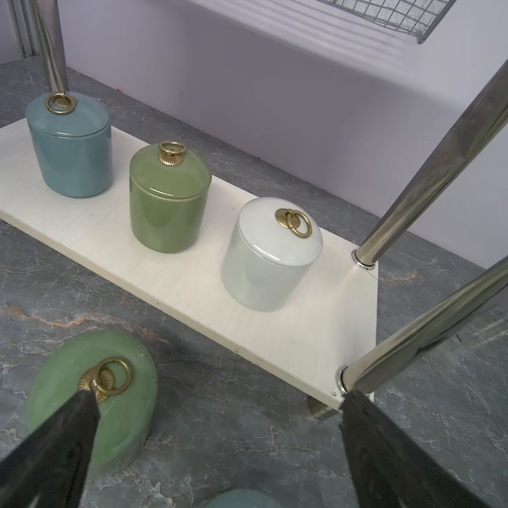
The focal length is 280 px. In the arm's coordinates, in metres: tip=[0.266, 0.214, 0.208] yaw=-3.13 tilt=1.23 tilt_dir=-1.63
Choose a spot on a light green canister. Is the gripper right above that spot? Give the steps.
Light green canister: at (123, 396)
Going straight down, the gripper lands at: (170, 486)
Error right in the image ~ -0.041 m
Error up in the image ~ 0.033 m
Image right, in the arm's axes = (cos(yaw), sin(yaw)) = (cos(-3.13), sin(-3.13)) = (-1.000, -0.012)
Image up, in the arm's axes = (-sin(yaw), cos(yaw)) = (0.012, -1.000)
Move = error right * image right + error up * image up = -0.041 * (-1.000, -0.012) + 0.033 * (0.012, -1.000) = (0.041, -0.033) m
Goal = tip + move = (0.266, 0.214) + (0.041, -0.033) = (0.307, 0.181) m
Distance to move = sqrt(0.041**2 + (-0.033)**2) = 0.053 m
Lined up (within 0.02 m)? 0.053 >= 0.02, so no
